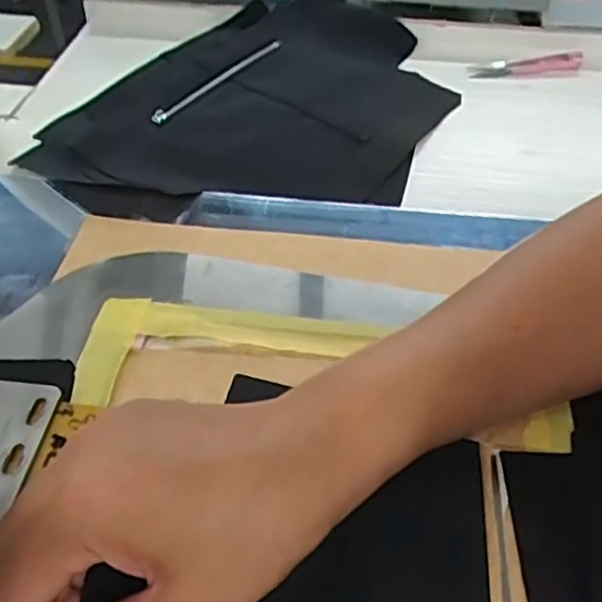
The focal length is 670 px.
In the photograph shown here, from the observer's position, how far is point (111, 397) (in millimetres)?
329

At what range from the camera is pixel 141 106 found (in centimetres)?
52.2

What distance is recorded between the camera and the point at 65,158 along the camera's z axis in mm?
478

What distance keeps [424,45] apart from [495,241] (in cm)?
29.3

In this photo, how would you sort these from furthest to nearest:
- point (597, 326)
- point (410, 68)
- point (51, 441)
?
1. point (410, 68)
2. point (51, 441)
3. point (597, 326)

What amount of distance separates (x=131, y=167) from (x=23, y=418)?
0.735 feet

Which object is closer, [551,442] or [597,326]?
[597,326]

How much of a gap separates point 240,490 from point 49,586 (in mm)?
65

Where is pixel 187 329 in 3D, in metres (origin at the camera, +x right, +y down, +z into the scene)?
(-0.060, 0.015, 0.357)

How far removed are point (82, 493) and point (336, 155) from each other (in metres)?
0.357

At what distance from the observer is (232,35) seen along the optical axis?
0.601m

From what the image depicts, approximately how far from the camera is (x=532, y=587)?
0.262 m

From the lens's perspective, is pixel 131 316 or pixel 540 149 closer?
pixel 131 316

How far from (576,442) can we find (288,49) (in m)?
0.413

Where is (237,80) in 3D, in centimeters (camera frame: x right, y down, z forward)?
(-5.1, -17.7, 54.4)

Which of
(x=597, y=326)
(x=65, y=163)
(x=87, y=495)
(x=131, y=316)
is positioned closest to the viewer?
(x=87, y=495)

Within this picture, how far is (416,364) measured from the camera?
254mm

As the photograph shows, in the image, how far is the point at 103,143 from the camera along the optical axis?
489 millimetres

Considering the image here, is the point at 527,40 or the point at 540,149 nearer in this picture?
the point at 540,149

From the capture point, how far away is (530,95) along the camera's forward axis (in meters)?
0.574

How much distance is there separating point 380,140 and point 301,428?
0.338m

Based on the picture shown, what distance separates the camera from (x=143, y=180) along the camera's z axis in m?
0.466

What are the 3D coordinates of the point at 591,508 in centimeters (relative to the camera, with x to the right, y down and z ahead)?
(12.3, 8.8, 28.0)
